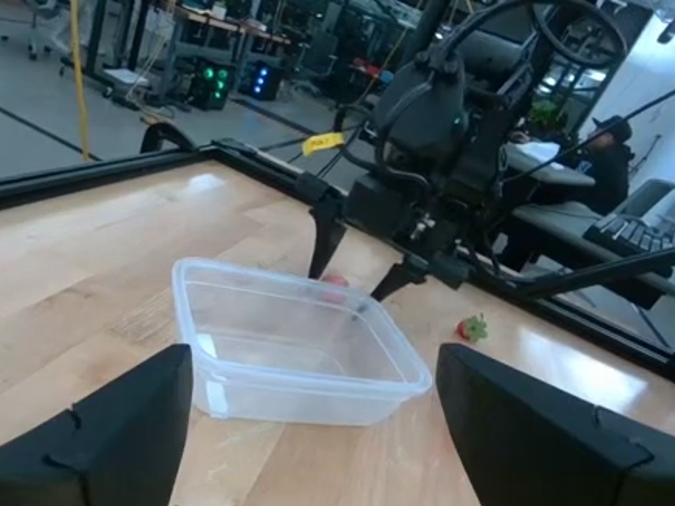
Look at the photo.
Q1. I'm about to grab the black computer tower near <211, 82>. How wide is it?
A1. About 29.8 centimeters

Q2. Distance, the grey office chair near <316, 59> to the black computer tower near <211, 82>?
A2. About 96.9 centimeters

